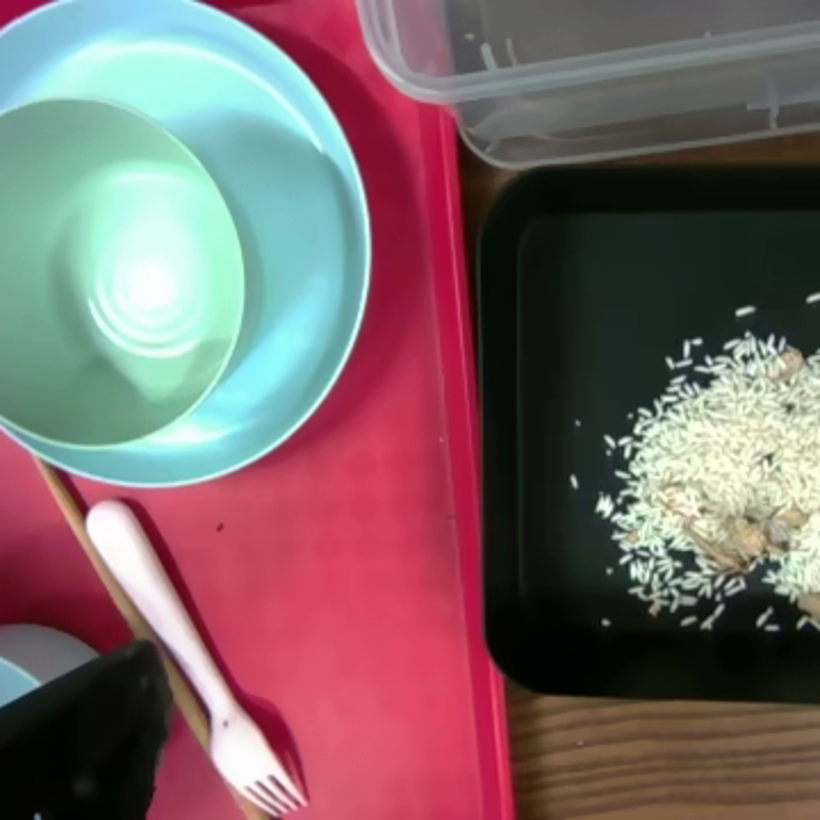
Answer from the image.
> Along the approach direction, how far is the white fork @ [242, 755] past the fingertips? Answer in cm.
around 15.2 cm
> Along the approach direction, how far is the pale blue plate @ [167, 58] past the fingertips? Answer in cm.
around 23.6 cm
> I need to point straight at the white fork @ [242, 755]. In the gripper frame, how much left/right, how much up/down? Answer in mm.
left: 121 mm and down: 195 mm
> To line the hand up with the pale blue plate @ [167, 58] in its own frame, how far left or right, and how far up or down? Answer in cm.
left: 13.6 cm and up: 7.7 cm
